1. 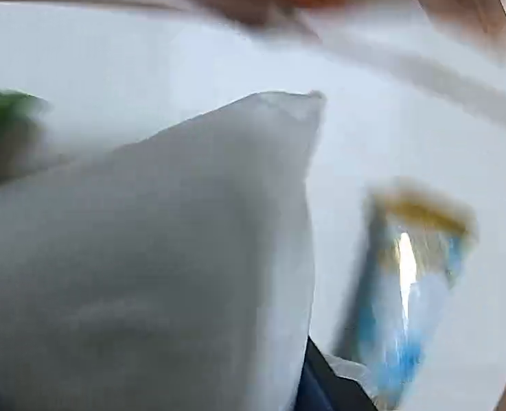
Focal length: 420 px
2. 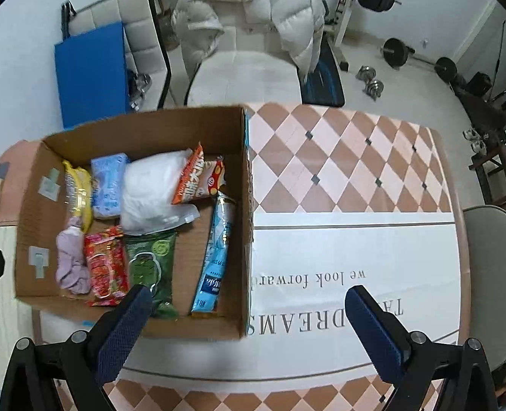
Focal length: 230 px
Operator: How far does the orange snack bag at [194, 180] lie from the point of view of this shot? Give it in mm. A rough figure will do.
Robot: I'd estimate 259 mm.
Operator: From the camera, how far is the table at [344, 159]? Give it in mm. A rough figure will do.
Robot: About 362 mm.
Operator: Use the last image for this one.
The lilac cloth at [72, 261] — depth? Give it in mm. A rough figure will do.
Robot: Close to 244 mm.
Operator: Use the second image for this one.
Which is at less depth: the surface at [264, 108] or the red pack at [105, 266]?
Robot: That would be the red pack at [105, 266].
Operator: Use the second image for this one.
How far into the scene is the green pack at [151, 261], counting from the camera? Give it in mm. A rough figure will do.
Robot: Looks like 258 mm.
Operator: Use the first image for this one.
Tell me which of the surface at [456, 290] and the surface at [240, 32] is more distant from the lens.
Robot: It would be the surface at [456, 290].
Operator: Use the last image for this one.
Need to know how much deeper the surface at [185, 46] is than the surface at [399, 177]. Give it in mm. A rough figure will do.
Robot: by 459 mm
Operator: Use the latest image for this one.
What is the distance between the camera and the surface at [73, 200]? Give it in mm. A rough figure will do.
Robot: Roughly 280 mm from the viewpoint.
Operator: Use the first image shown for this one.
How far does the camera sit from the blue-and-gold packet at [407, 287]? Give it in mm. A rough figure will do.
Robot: About 184 mm from the camera.
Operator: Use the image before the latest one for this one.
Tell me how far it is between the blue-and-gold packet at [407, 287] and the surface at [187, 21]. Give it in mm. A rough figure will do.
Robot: About 150 mm, straight-line.
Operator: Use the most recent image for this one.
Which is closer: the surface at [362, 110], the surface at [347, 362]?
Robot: The nearer one is the surface at [347, 362].
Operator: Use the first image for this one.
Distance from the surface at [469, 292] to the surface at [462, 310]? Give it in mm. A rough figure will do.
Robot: Somewhere around 10 mm.
